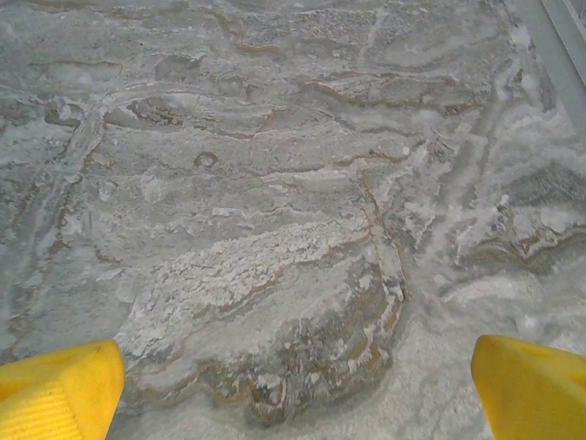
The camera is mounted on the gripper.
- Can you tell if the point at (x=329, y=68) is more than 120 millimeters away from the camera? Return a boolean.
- true
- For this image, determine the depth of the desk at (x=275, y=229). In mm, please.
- It's roughly 206 millimeters from the lens.
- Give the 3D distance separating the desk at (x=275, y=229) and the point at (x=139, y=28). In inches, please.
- approx 7.3 inches
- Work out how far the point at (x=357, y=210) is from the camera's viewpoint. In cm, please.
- I'd estimate 20.8 centimeters.
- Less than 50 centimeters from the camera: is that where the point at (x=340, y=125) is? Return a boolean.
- true
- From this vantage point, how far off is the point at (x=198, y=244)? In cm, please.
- Approximately 20.4 centimeters.
